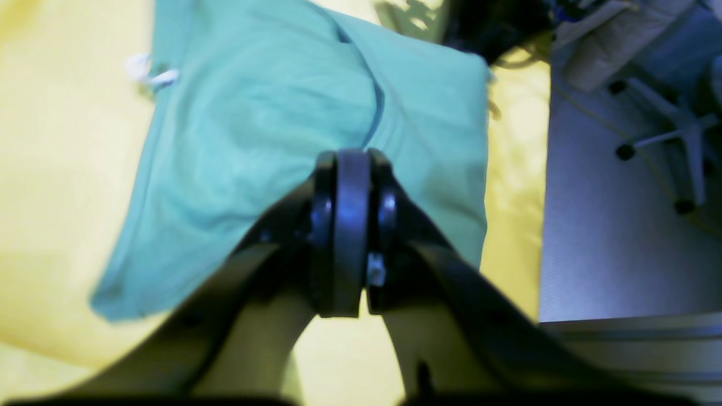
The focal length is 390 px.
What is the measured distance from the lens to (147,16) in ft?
0.814

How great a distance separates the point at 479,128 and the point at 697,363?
0.222 m

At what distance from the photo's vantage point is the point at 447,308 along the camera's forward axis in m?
0.069

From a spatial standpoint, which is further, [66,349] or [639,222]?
[639,222]

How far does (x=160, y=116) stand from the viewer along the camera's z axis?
23.2cm

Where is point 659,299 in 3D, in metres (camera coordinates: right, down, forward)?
(1.293, 0.419, 1.748)

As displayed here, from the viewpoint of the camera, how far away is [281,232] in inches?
3.56

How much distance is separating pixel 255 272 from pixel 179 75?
0.218 meters

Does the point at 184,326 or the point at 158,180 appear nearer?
the point at 184,326

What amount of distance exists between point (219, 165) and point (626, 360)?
330mm

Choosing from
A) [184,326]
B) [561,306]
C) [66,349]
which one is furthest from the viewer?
[561,306]

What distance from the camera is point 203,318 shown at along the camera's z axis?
0.208ft

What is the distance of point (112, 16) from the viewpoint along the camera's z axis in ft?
0.774

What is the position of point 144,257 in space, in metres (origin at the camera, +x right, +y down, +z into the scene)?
(-0.115, 0.029, 0.203)

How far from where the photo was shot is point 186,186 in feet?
0.728

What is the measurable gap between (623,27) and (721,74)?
3.151 ft

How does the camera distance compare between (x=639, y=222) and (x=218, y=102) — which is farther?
(x=639, y=222)

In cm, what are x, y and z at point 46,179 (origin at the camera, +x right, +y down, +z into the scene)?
(-16.1, -1.2, 19.3)

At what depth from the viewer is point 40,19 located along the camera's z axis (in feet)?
0.710

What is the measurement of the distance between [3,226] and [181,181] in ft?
0.273

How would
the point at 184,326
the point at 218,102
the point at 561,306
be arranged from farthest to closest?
the point at 561,306
the point at 218,102
the point at 184,326

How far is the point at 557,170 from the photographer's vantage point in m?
1.703

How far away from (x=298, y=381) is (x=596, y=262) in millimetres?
1744
